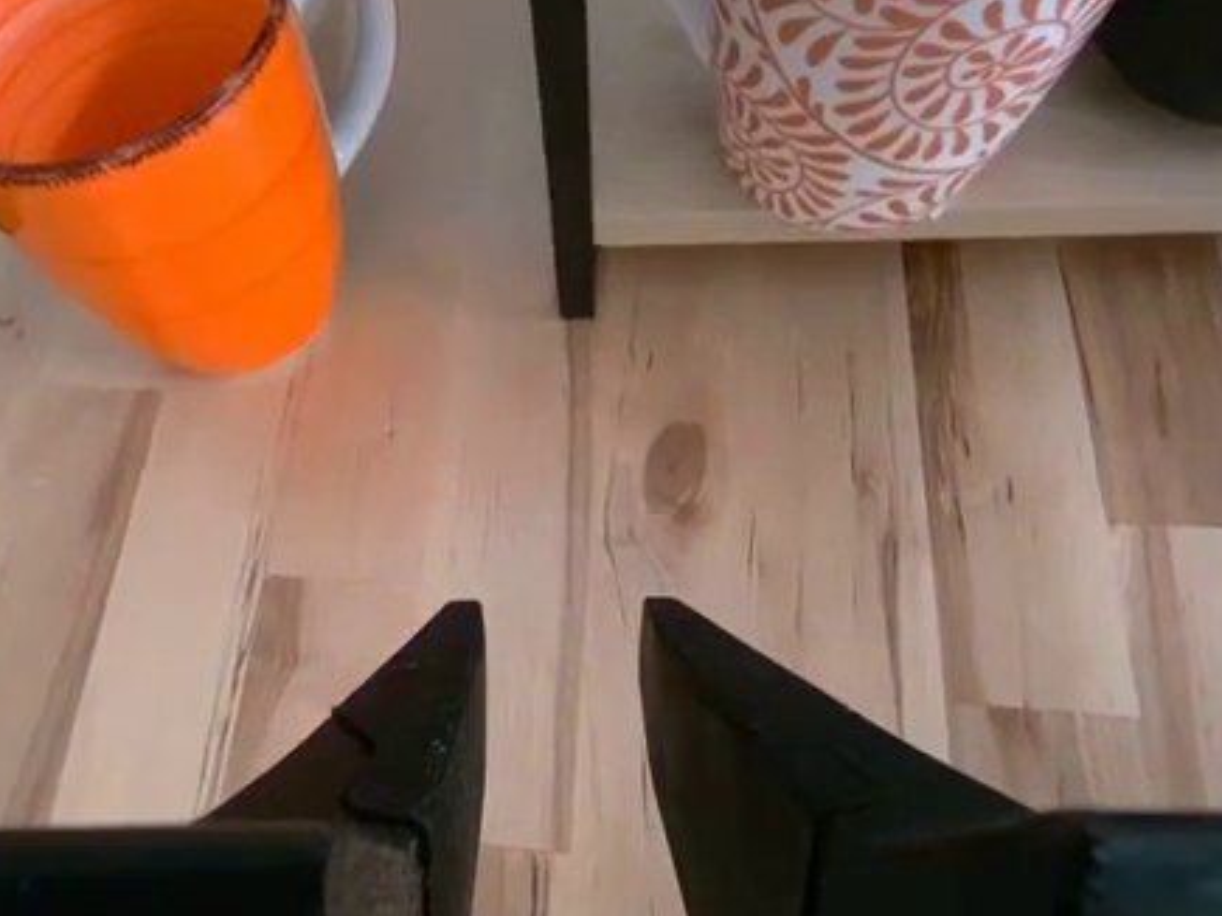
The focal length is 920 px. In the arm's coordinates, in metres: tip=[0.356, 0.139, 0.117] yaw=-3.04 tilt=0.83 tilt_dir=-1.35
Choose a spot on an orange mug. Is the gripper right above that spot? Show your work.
Orange mug: at (113, 113)
Where the gripper would land: (594, 790)
Gap right in the image: about -0.119 m
Gap up in the image: about 0.166 m
Image right, in the arm's axes = (cos(yaw), sin(yaw)) = (cos(-3.04), sin(-3.04)) = (-0.995, -0.101)
Image up, in the arm's axes = (-sin(yaw), cos(yaw)) = (0.101, -0.995)
Move = gap right * image right + gap up * image up = -0.119 * (-0.995, -0.101) + 0.166 * (0.101, -0.995) = (0.135, -0.153) m
New position = tip + move = (0.356, 0.139) + (0.135, -0.153) = (0.491, -0.014) m
Distance to move = sqrt(0.135^2 + (-0.153)^2) = 0.204 m
Lined up (within 0.02 m)? 0.204 >= 0.02, so no
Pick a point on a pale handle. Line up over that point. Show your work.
Pale handle: at (358, 105)
Where the gripper would land: (594, 790)
Gap right in the image: about -0.053 m
Gap up in the image: about 0.168 m
Image right, in the arm's axes = (cos(yaw), sin(yaw)) = (cos(-3.04), sin(-3.04)) = (-0.995, -0.101)
Image up, in the arm's axes = (-sin(yaw), cos(yaw)) = (0.101, -0.995)
Move = gap right * image right + gap up * image up = -0.053 * (-0.995, -0.101) + 0.168 * (0.101, -0.995) = (0.070, -0.162) m
New position = tip + move = (0.356, 0.139) + (0.070, -0.162) = (0.426, -0.023) m
Distance to move = sqrt(0.070^2 + (-0.162)^2) = 0.176 m
Lined up already (within 0.02 m)? 0.176 >= 0.02, so no
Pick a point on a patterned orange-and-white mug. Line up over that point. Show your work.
Patterned orange-and-white mug: at (889, 71)
Where the gripper would land: (594, 790)
Gap right in the image: about 0.064 m
Gap up in the image: about 0.114 m
Image right, in the arm's axes = (cos(yaw), sin(yaw)) = (cos(-3.04), sin(-3.04)) = (-0.995, -0.101)
Image up, in the arm's axes = (-sin(yaw), cos(yaw)) = (0.101, -0.995)
Move = gap right * image right + gap up * image up = 0.064 * (-0.995, -0.101) + 0.114 * (0.101, -0.995) = (-0.052, -0.120) m
New position = tip + move = (0.356, 0.139) + (-0.052, -0.120) = (0.304, 0.019) m
Distance to move = sqrt((-0.052)^2 + (-0.120)^2) = 0.131 m
Lined up already (within 0.02 m)? 0.131 >= 0.02, so no
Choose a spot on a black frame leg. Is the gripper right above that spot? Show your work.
Black frame leg: at (563, 74)
Where the gripper would land: (594, 790)
Gap right in the image: about 0.002 m
Gap up in the image: about 0.110 m
Image right, in the arm's axes = (cos(yaw), sin(yaw)) = (cos(-3.04), sin(-3.04)) = (-0.995, -0.101)
Image up, in the arm's axes = (-sin(yaw), cos(yaw)) = (0.101, -0.995)
Move = gap right * image right + gap up * image up = 0.002 * (-0.995, -0.101) + 0.110 * (0.101, -0.995) = (0.009, -0.110) m
New position = tip + move = (0.356, 0.139) + (0.009, -0.110) = (0.365, 0.029) m
Distance to move = sqrt(0.009^2 + (-0.110)^2) = 0.110 m
Lined up (within 0.02 m)? 0.110 >= 0.02, so no
